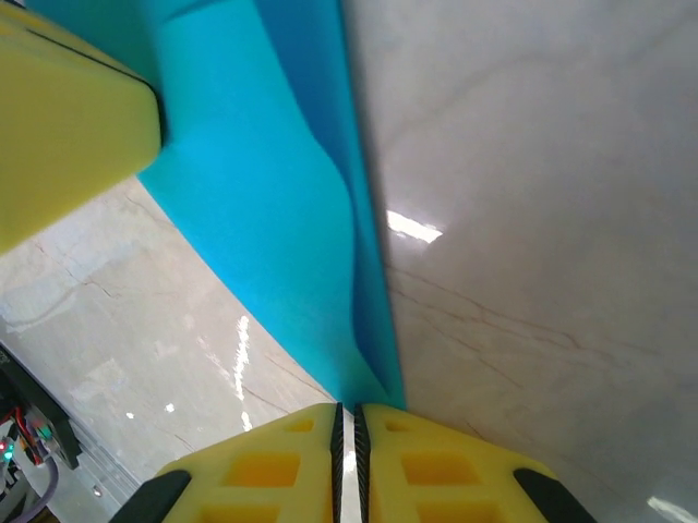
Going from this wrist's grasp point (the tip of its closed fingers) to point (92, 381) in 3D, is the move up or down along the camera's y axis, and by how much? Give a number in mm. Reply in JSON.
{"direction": "down", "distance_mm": 28}

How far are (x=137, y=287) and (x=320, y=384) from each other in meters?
0.075

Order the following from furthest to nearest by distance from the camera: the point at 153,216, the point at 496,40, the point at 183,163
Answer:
the point at 153,216
the point at 183,163
the point at 496,40

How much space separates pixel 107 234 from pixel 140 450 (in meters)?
0.145

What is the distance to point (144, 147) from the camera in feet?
0.280

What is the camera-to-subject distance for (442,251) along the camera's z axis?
6.4 cm

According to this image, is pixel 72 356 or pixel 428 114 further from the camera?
pixel 72 356

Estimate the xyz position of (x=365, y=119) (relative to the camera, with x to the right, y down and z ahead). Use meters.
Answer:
(0.003, -0.021, 0.062)

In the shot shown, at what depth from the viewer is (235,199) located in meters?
0.085

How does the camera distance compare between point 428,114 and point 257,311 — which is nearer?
point 428,114

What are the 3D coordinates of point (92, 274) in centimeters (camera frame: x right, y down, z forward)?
(-9.2, 0.4, 15.5)

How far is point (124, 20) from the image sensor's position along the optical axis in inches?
3.24

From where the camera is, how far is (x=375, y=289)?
2.91 inches

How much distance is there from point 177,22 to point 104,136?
0.024m

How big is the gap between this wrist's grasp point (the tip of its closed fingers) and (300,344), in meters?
0.020

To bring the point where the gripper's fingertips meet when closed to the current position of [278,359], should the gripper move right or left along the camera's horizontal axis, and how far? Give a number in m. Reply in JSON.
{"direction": "left", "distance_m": 0.017}

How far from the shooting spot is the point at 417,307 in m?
0.072

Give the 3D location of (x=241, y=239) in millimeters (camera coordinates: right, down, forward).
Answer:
(-21, -5, 90)

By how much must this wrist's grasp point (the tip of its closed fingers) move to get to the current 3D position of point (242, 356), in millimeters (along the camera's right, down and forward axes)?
(-29, -10, 22)

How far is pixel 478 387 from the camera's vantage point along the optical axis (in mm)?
71

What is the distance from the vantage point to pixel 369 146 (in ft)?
0.210

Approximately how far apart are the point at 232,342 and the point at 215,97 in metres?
0.064

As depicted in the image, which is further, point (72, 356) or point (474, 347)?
point (72, 356)

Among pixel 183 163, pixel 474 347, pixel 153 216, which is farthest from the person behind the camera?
pixel 153 216

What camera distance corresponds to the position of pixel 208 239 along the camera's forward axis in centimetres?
9.7

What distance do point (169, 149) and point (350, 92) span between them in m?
0.047

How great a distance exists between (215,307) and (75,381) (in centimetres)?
19.0
